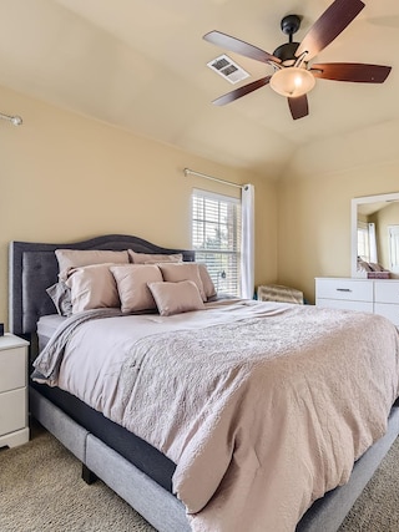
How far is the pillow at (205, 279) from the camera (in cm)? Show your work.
Edge pixels: (201, 262), (212, 299)
Real span ≈ 35.5 cm
Span in pixels = √((212 − 201)² + (299 − 262)²) = 39 px
Focal length ≈ 330 px
Distance from the camera = focal length × real span / span in pixels = 330 × 35.5 / 39 = 300.4 cm
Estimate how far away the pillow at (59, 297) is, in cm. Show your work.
Edge pixels: (54, 283), (70, 314)
Real span ≈ 26.1 cm
Span in pixels = √((70 − 54)² + (314 − 283)²) = 35 px
Distance from the camera = focal length × real span / span in pixels = 330 × 26.1 / 35 = 246.1 cm
